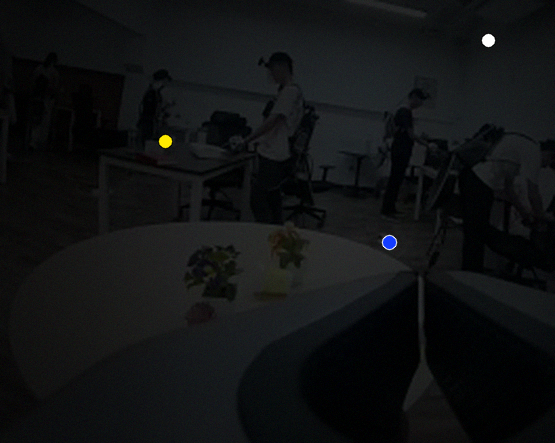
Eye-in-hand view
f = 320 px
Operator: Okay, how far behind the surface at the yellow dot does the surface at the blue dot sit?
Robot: 2.4 ft.
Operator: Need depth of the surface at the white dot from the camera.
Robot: 11.6 ft.
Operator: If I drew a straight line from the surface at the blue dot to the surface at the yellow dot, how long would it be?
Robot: 7.6 ft.
